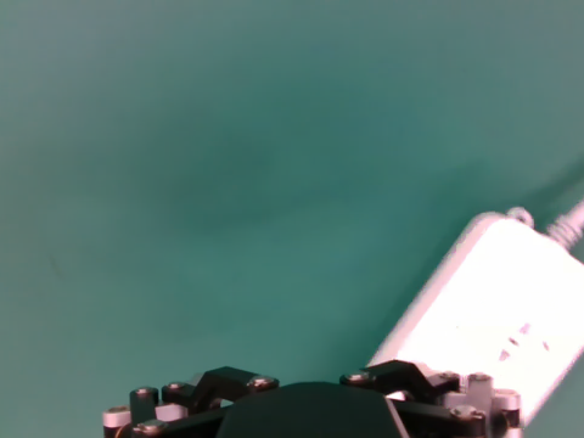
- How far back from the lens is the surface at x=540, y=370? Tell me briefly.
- About 25.6 cm from the camera.
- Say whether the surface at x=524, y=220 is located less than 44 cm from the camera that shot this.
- yes
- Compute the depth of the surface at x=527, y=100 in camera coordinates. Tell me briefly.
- Around 27.1 cm.
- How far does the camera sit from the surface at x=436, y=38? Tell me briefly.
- 26.7 cm.
